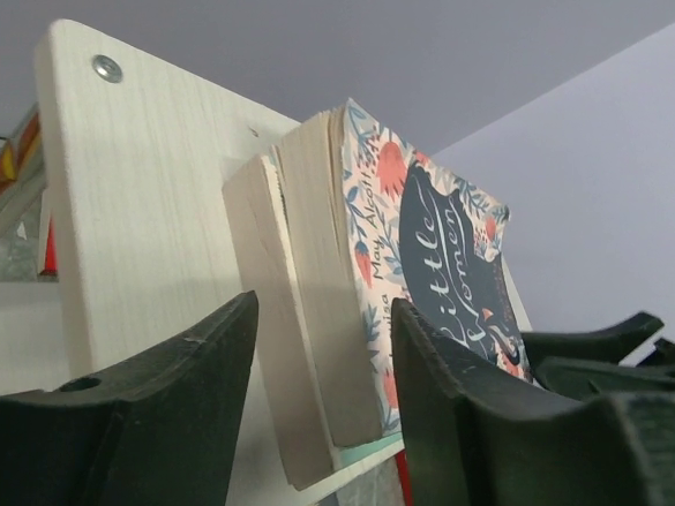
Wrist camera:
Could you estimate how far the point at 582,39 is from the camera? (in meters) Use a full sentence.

From the viewpoint of this photo, the point at 582,39 is 0.653 meters away.

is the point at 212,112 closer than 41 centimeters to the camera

yes

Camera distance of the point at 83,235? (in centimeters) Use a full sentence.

The point at 83,235 lies at roughly 14.3 centimeters from the camera.

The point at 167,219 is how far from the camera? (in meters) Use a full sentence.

Seen from the camera, the point at 167,219 lies at a depth of 0.172 meters.

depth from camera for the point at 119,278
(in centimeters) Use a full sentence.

The point at 119,278 appears at a camera distance of 14.7 centimeters.

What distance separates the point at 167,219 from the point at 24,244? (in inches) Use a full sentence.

The point at 24,244 lies at a distance from the point at 167,219 of about 15.1 inches.

